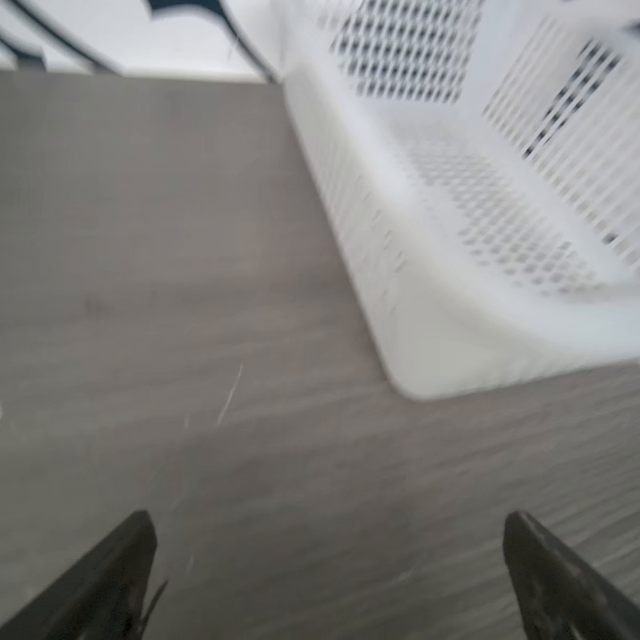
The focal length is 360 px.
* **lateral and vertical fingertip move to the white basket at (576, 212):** 194 millimeters right / 35 millimeters up
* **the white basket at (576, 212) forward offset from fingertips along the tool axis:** 222 millimeters
